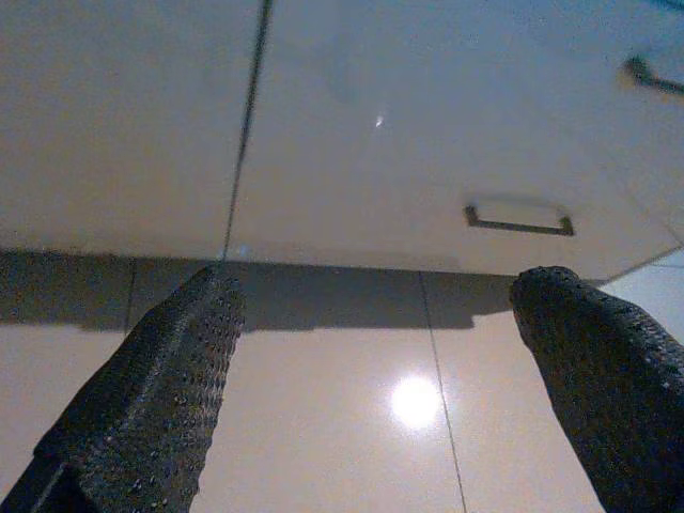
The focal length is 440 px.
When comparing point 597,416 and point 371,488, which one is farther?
point 371,488

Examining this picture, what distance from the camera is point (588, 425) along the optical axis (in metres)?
0.073

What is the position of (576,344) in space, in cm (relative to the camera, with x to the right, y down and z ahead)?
(4.2, 1.6, 7.8)

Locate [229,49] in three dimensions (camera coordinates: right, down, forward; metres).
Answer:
(-0.091, -0.163, 0.342)

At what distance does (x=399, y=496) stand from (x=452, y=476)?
10.8 cm

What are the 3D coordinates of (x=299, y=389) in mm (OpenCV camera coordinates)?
(-74, 228, 733)

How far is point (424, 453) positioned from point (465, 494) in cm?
9.6

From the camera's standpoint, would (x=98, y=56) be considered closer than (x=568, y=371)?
No

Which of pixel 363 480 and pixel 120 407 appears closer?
pixel 120 407

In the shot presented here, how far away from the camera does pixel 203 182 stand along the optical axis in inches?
19.59

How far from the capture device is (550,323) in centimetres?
8.7

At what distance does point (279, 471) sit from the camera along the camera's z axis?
0.665 m

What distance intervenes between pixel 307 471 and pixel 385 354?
245 mm

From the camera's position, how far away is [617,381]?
0.220ft

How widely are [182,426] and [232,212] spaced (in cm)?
51.7

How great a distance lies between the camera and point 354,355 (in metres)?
0.791

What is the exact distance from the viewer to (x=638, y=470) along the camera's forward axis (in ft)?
0.204

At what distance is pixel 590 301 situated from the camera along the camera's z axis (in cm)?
8.0

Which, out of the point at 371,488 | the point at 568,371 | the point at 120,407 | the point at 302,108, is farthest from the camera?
the point at 371,488

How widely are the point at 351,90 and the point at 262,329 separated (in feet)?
1.594

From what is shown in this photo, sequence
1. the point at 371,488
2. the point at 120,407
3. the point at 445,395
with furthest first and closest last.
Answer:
1. the point at 445,395
2. the point at 371,488
3. the point at 120,407

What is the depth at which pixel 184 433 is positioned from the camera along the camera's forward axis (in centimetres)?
7.0

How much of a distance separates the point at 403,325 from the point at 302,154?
0.481m
